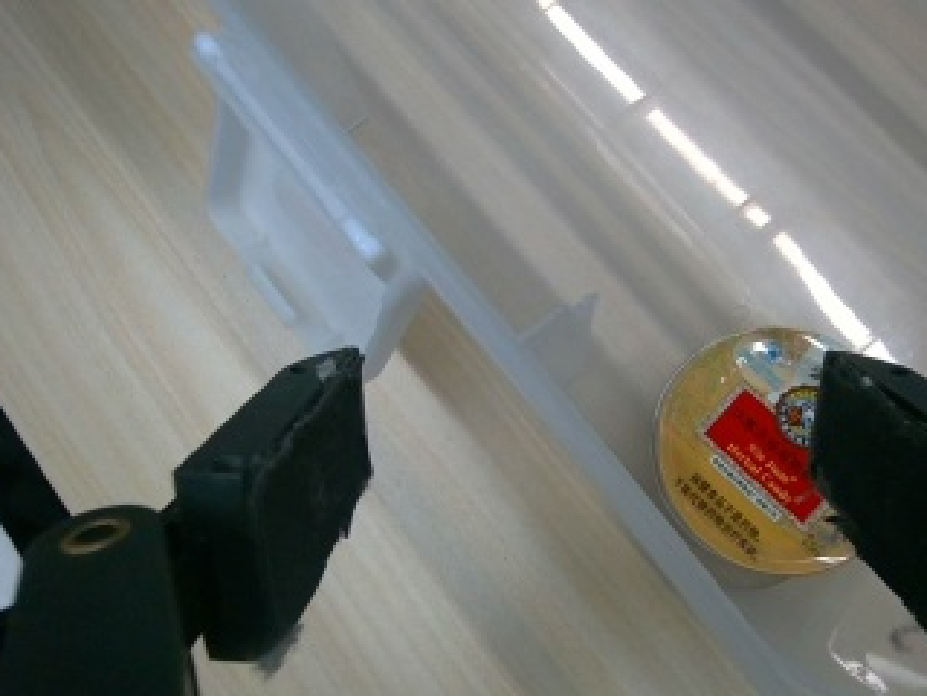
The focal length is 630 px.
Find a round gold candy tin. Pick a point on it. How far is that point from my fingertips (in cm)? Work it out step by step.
Where the fingertips would meet: pixel (584, 384), depth ≈ 11.2 cm
Round gold candy tin: pixel (734, 419), depth ≈ 17.7 cm
Ahead = object depth − fingertip depth = 17.7 − 11.2 = 6.5 cm
Right of the fingertips ≈ 4.7 cm
Down from the fingertips ≈ 1.4 cm
Straight-line distance = √(ahead² + right² + down²) = √(6.5² + 4.7² + 1.4²) = 8.1 cm
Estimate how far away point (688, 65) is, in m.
0.228
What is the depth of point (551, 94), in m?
0.228
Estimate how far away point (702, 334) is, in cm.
21.0
